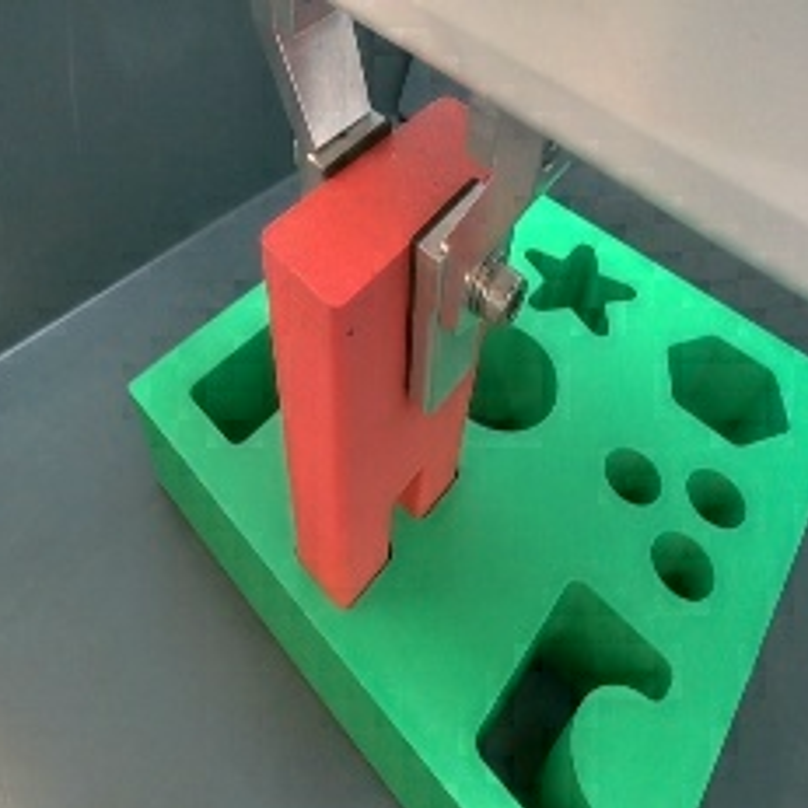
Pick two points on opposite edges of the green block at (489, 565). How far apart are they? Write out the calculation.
Actual span ~ 24.2 cm
Edges: (320, 695), (781, 343)
Apparent span = sqrt((781 - 320)**2 + (695 - 343)**2) = 580 px
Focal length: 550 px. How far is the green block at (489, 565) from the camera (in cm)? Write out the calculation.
Distance from the camera = focal length * actual span / apparent span = 550 * 24.2 / 580 = 22.9 cm
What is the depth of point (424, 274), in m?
0.113
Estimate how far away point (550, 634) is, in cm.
20.6
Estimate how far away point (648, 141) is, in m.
0.069
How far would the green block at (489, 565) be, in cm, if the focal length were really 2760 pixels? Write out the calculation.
Distance from the camera = focal length * actual span / apparent span = 2760 * 24.2 / 580 = 115.2 cm
